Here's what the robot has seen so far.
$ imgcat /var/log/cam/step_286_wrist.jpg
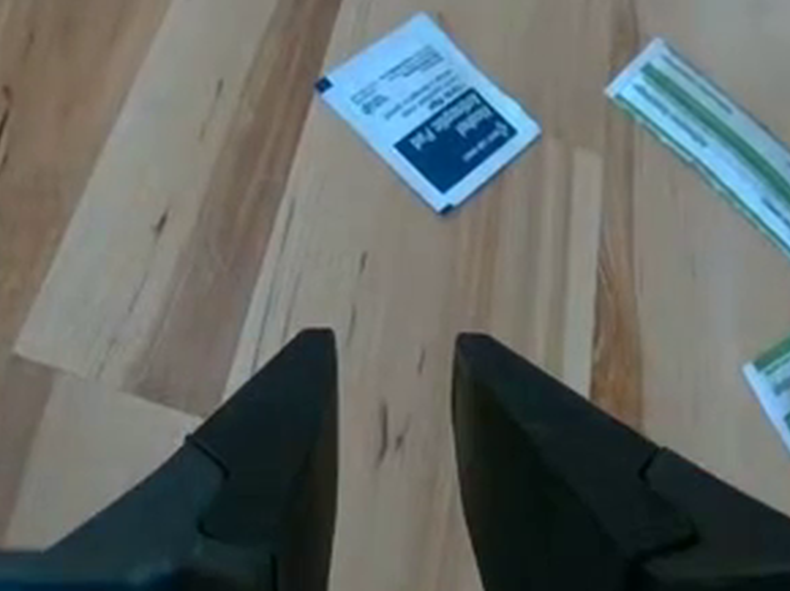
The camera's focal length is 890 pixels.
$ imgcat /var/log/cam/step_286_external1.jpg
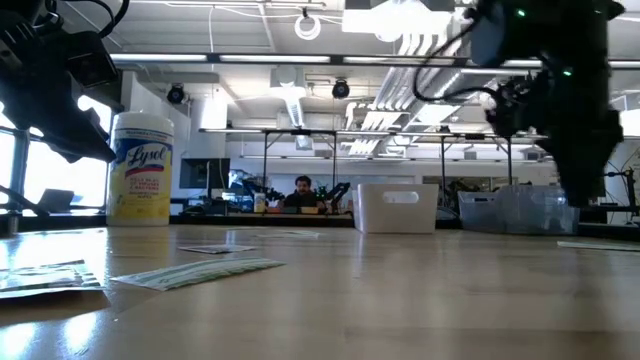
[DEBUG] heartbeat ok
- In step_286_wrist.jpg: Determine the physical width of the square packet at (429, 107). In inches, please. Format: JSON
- {"answer_in": 2.0}
